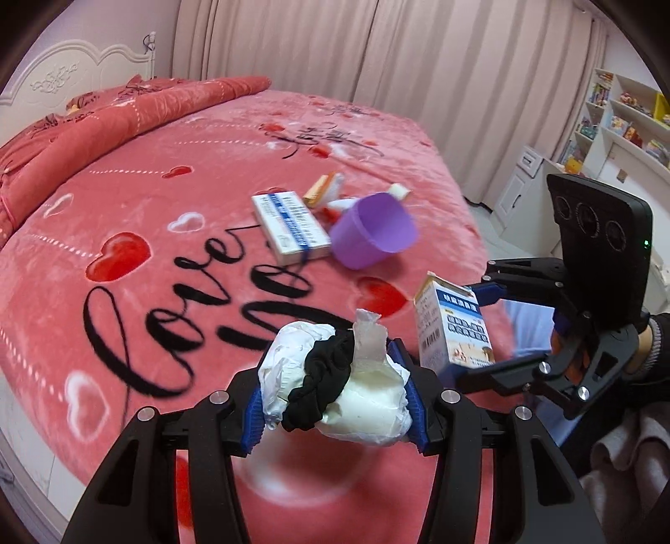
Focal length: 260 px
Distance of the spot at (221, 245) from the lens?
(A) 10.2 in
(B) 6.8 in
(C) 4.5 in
(A)

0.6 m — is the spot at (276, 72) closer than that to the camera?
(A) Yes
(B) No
(B)

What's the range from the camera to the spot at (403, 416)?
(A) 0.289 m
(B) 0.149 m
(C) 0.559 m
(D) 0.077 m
(D)

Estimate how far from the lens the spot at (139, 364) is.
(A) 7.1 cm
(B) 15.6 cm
(B)

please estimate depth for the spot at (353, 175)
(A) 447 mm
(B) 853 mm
(A)

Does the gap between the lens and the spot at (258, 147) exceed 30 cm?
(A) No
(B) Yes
(B)

